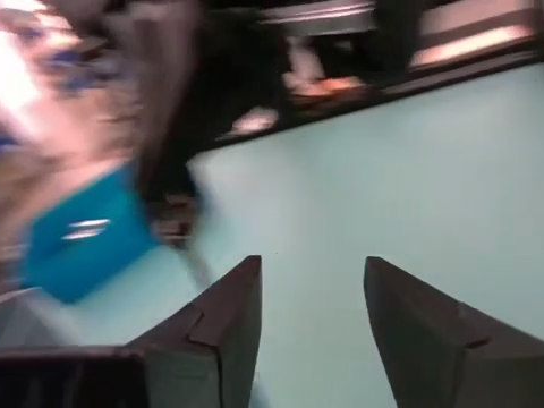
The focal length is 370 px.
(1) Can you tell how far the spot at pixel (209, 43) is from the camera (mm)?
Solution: It's 142 mm away.
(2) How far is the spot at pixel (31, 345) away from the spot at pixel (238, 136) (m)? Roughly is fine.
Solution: That's roughly 0.42 m.
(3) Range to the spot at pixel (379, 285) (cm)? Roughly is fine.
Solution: I'd estimate 9 cm.
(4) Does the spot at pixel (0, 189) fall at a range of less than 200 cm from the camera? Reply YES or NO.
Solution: NO.
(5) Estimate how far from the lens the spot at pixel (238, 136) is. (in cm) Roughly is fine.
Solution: It's about 63 cm away.
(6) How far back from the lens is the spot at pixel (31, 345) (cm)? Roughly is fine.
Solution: Estimated at 33 cm.
